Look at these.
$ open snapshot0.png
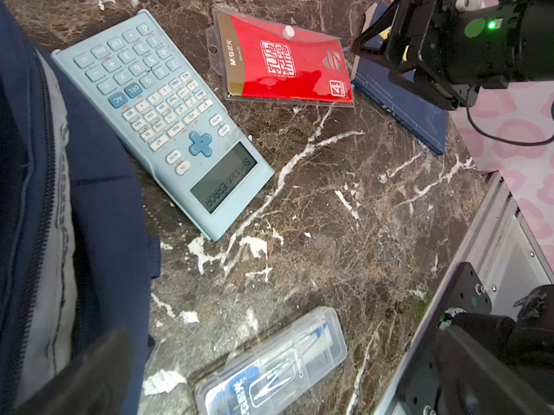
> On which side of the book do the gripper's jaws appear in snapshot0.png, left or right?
left
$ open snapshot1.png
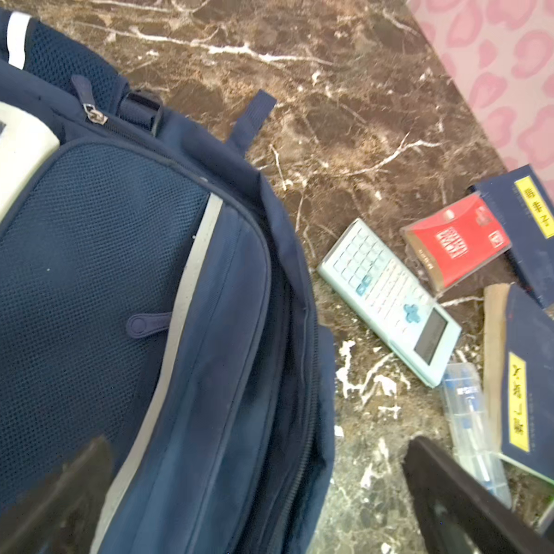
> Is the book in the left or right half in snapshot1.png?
right
